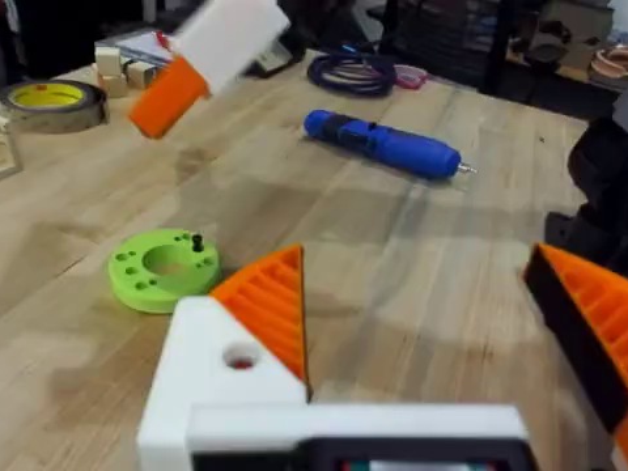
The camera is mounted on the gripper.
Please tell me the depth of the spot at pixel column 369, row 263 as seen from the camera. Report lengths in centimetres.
roughly 45.0 cm
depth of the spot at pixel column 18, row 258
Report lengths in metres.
roughly 0.390 m
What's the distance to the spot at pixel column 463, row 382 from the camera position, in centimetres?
roughly 35.4 cm
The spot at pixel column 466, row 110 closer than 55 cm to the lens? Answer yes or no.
no
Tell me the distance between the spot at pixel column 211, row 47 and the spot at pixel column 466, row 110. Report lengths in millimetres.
roughly 664 mm
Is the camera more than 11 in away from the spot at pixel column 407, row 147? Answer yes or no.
yes
